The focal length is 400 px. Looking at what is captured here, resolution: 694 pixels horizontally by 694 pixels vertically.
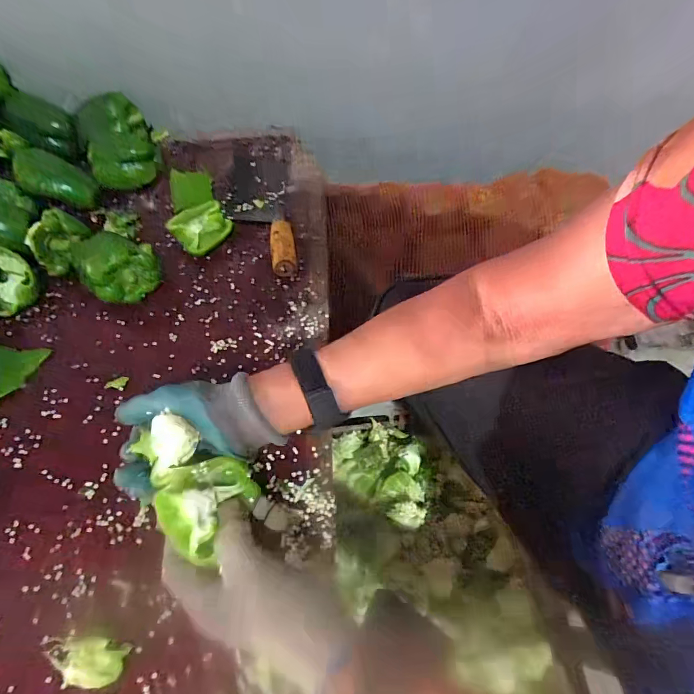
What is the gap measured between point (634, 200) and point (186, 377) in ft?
1.44

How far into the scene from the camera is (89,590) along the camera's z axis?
349 mm

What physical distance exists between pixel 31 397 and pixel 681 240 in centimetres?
59.1

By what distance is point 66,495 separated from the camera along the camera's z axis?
399 millimetres

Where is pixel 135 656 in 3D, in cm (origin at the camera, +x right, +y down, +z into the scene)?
(-17.4, 25.7, 31.8)

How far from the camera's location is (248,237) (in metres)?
0.57

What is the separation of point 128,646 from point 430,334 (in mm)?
355

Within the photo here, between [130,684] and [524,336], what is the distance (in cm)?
41.1

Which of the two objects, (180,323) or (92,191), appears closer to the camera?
(180,323)

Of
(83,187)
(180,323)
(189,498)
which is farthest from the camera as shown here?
(83,187)

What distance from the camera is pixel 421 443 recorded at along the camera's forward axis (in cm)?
55.2

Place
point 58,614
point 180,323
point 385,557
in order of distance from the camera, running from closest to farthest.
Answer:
point 58,614 → point 385,557 → point 180,323

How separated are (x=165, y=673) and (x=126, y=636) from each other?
4.7 centimetres

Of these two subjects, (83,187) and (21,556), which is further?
(83,187)

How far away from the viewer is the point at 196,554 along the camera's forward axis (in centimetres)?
28.4

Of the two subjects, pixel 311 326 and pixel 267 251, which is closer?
pixel 311 326

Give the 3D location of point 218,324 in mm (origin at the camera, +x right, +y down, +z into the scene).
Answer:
(-157, -25, 508)

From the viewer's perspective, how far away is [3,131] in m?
0.61

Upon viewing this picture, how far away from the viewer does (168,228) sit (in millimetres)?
565

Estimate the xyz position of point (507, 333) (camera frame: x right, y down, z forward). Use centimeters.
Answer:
(11.5, -0.8, 28.9)

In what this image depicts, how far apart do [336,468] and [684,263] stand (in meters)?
0.45

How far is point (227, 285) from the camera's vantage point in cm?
54.2

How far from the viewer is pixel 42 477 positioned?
0.41m
